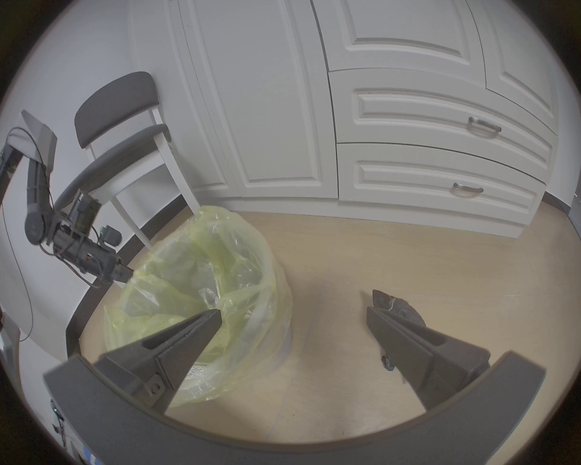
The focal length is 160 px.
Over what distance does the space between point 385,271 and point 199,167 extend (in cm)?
79.4

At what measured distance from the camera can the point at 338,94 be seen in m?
0.285

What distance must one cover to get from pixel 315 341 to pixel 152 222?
1038mm

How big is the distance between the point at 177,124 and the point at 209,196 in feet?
1.212

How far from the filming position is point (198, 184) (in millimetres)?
688

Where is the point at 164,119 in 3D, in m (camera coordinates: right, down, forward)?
(-0.546, -0.491, 0.466)

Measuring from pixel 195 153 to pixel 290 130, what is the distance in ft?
1.424

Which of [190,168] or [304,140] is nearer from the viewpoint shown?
[304,140]

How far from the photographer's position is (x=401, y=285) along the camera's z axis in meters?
0.323

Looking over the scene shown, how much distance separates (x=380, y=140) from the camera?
0.323 metres

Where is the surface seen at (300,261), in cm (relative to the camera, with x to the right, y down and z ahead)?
(3.0, 8.2, 45.1)

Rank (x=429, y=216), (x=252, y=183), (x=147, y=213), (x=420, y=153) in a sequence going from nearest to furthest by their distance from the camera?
(x=420, y=153) < (x=429, y=216) < (x=252, y=183) < (x=147, y=213)

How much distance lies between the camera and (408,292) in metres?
0.305

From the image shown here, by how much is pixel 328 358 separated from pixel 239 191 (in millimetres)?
631

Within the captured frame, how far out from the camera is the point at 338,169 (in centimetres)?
42.4

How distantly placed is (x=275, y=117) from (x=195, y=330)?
48.5cm

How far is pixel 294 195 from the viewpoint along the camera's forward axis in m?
0.549

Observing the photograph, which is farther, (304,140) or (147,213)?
(147,213)

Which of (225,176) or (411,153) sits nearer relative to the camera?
(411,153)

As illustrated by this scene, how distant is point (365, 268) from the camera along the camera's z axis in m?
0.385

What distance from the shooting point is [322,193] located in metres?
0.503

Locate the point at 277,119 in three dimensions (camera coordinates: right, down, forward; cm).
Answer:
(-3.5, -31.4, 38.0)

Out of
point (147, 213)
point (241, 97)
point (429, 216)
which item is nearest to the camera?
point (241, 97)
